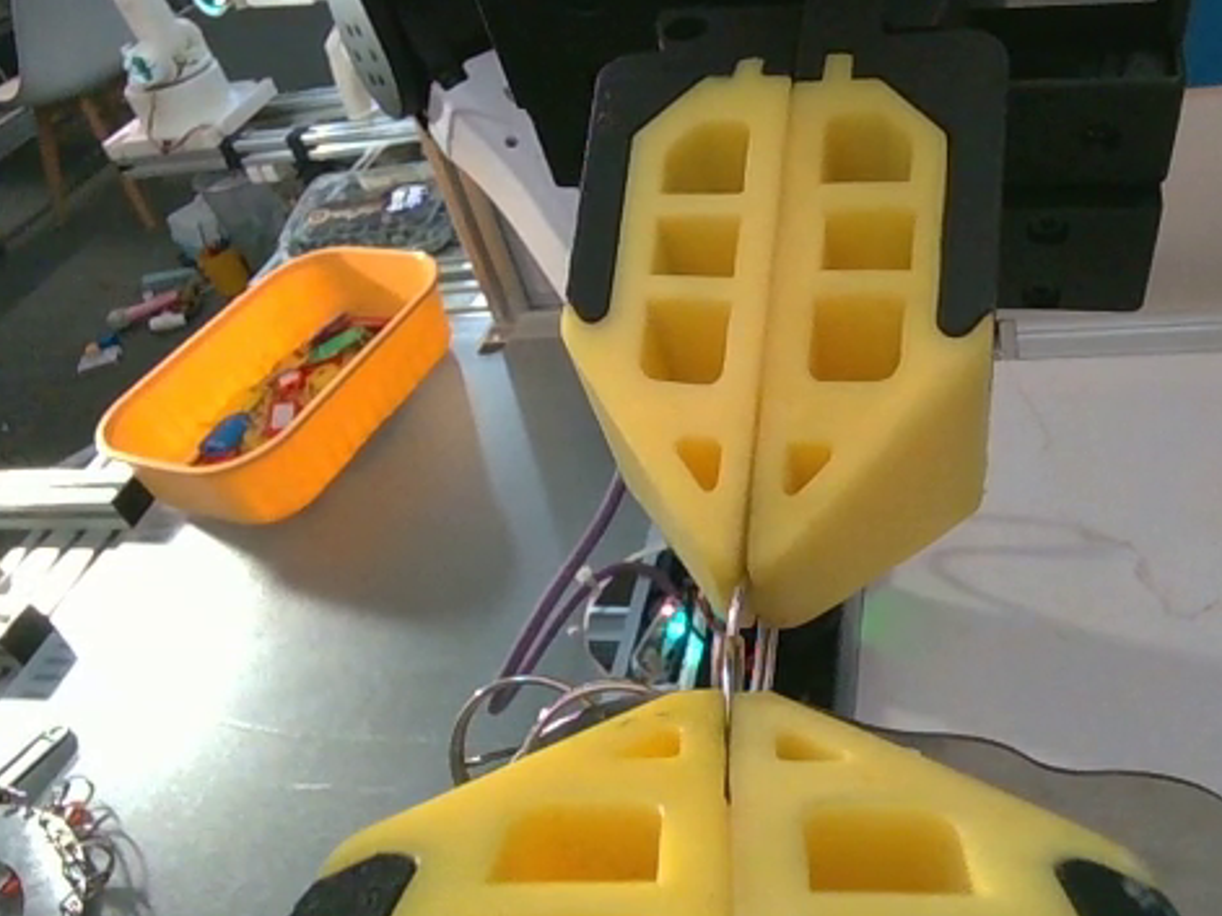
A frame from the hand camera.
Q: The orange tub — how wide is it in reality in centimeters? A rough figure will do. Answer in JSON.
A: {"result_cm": 24}
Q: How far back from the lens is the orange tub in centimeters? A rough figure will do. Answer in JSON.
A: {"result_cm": 71}
